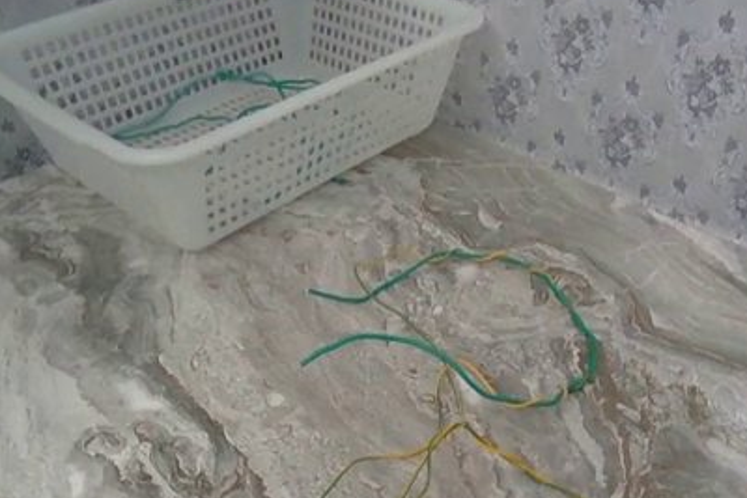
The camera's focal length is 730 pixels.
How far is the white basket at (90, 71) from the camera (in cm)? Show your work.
True span ~ 36.3 cm
Edge pixels: (51, 156), (482, 21)
Apparent span = sqrt((482 - 51)**2 + (156 - 21)**2) = 452 px
Depth = focal length * true span / apparent span = 730 * 36.3 / 452 = 58.6 cm
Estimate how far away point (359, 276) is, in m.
0.518
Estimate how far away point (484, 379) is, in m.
0.447
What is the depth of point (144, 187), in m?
0.468
